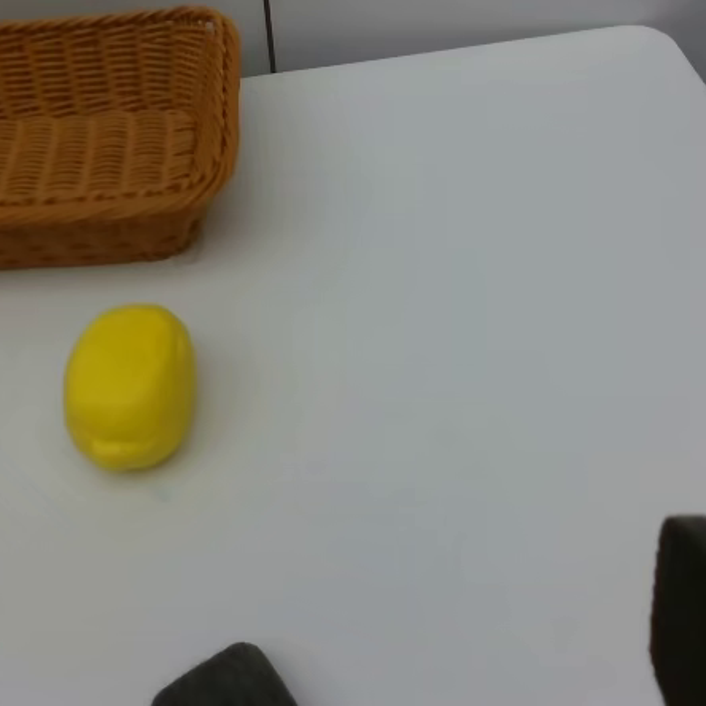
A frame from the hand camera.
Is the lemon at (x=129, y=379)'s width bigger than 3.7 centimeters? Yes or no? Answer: yes
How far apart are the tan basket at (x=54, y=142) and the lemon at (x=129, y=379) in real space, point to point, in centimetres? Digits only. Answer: 28
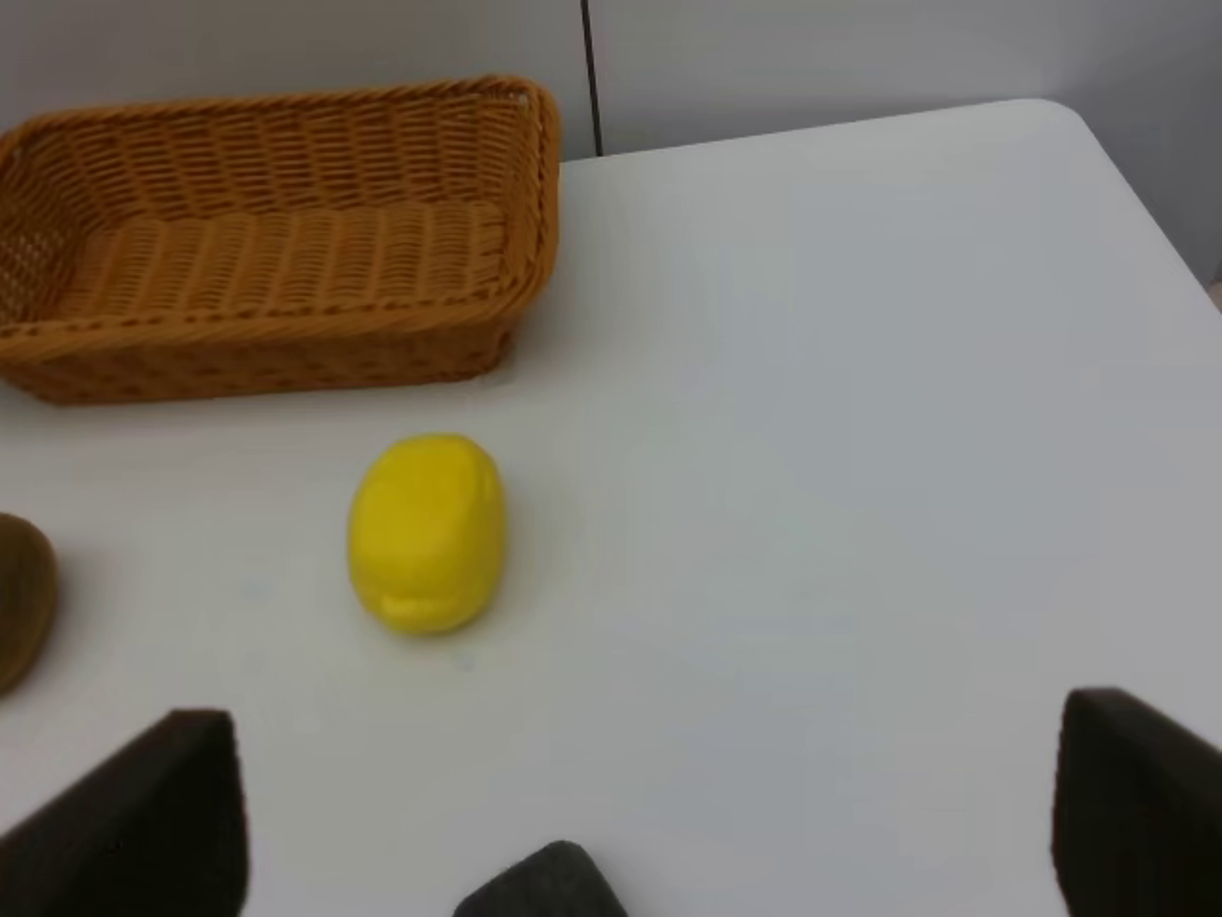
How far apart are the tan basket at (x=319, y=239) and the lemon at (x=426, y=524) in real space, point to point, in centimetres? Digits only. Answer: 28
